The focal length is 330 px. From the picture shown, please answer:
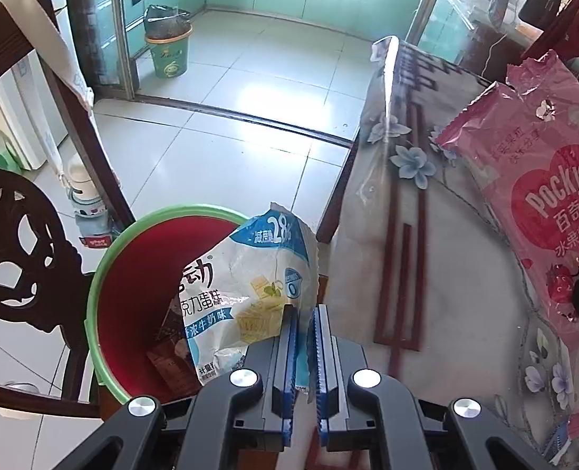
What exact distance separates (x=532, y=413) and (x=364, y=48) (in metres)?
2.484

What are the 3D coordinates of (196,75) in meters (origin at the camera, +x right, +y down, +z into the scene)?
(-0.528, -0.896, 1.615)

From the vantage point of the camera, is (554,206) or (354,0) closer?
(554,206)

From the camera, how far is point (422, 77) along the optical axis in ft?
1.568

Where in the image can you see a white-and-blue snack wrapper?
(247, 287)

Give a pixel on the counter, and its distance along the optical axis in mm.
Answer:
(410,208), 312 mm

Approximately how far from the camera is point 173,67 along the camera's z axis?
1.533 metres

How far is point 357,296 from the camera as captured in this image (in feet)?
0.849

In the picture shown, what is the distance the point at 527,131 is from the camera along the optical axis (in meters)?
0.103

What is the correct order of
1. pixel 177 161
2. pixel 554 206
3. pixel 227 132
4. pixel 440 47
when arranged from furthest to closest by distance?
pixel 227 132 → pixel 177 161 → pixel 440 47 → pixel 554 206

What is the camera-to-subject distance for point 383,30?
6.832ft

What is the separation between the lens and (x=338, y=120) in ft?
5.043

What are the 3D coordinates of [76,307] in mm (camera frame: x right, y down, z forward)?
(-317, 106, 397)

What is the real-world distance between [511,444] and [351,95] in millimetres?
1870

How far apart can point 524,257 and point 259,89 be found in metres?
1.700

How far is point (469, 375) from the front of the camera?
0.745 feet

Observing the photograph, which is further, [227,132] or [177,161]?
[227,132]

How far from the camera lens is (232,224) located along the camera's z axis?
36.6cm

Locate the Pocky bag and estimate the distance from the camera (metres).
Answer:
(563, 208), 0.097 metres

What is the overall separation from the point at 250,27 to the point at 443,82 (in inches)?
81.67
